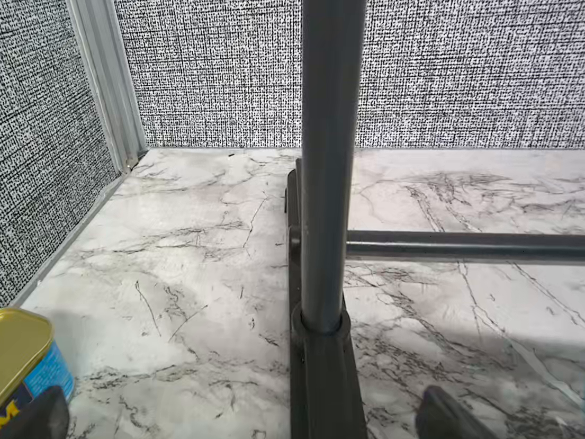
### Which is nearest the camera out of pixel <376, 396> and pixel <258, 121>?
Pixel <376, 396>

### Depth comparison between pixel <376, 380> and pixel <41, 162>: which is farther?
Pixel <41, 162>

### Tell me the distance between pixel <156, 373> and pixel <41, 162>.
275 mm

